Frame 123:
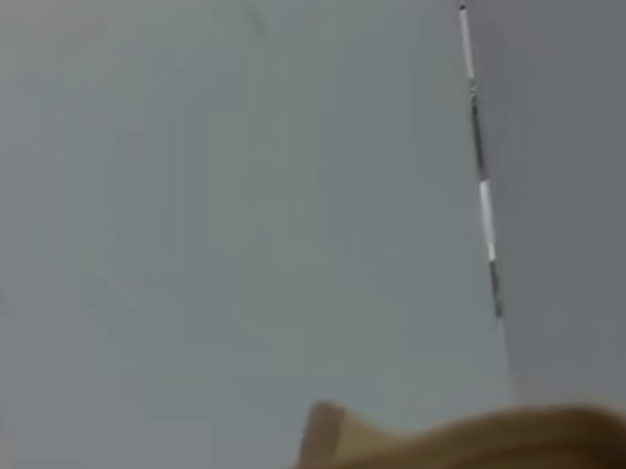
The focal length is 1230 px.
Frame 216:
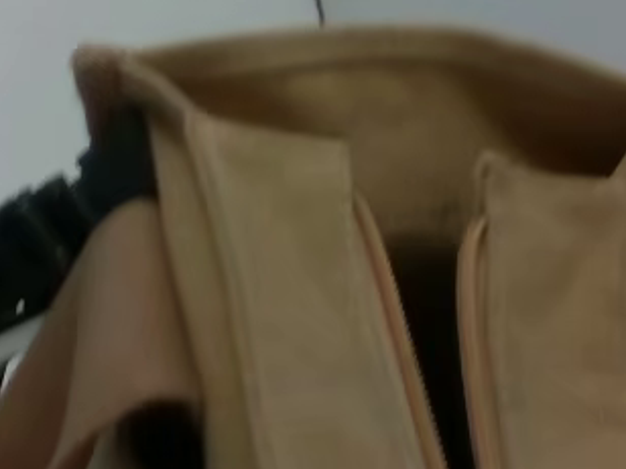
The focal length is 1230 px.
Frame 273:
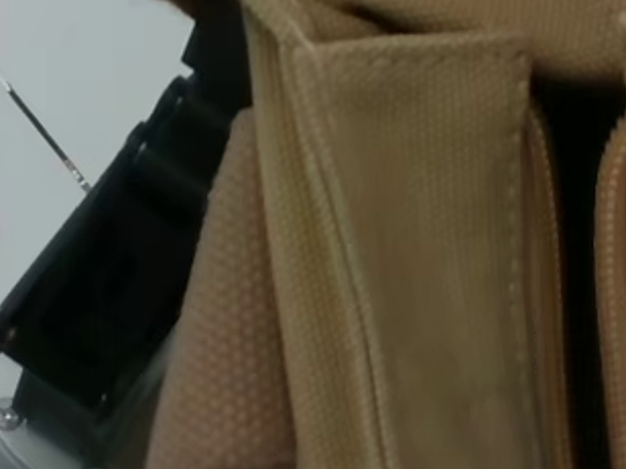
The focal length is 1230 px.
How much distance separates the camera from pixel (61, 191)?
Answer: 75.2 cm
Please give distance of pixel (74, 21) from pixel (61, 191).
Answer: 10.4 cm
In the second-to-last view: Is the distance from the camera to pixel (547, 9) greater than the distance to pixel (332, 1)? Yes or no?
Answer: no
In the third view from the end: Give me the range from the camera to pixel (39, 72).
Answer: 82.1 cm
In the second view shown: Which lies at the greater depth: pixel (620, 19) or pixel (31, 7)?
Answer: pixel (31, 7)
